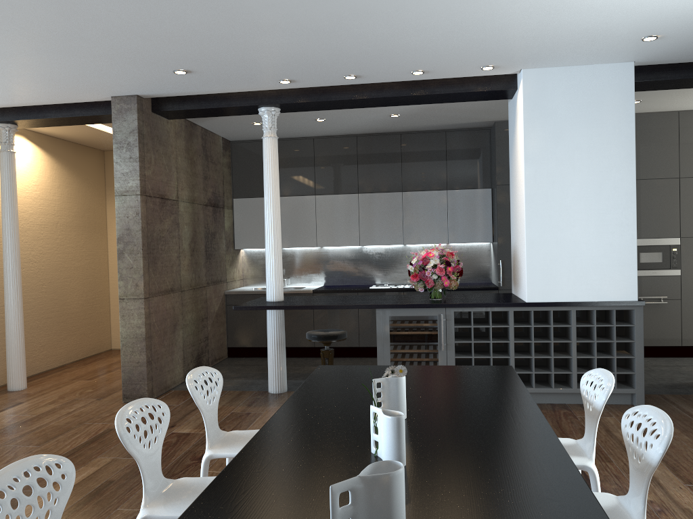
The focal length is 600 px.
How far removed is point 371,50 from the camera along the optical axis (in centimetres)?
465

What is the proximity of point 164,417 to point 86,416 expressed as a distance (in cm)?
318

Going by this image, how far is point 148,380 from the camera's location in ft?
19.3

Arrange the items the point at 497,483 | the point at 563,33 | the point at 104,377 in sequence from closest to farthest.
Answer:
the point at 497,483 → the point at 563,33 → the point at 104,377

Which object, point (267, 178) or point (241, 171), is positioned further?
point (241, 171)

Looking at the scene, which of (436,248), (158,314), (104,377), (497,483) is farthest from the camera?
(104,377)

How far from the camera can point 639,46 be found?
4.75 metres

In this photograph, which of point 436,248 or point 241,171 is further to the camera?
point 241,171

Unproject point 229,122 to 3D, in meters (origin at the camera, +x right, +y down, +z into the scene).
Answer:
(-1.40, -1.64, 7.20)

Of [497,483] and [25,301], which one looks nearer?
[497,483]

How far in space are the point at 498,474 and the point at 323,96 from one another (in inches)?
179

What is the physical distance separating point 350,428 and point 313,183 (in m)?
6.08

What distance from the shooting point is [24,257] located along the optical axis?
717 cm

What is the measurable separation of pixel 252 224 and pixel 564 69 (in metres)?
4.70

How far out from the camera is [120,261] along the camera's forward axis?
5.86m

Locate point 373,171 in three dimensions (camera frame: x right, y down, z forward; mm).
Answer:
(364, -1193, 8171)

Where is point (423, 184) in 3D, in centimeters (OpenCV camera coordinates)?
(104, -101, 808)

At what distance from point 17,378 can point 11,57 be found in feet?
11.8

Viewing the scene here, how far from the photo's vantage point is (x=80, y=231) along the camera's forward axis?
8.34 meters

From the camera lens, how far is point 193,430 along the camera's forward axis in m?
4.94

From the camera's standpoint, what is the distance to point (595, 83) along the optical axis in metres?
5.20

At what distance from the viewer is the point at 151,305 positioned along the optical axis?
5.97 m

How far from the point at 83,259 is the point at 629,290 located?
6912 millimetres
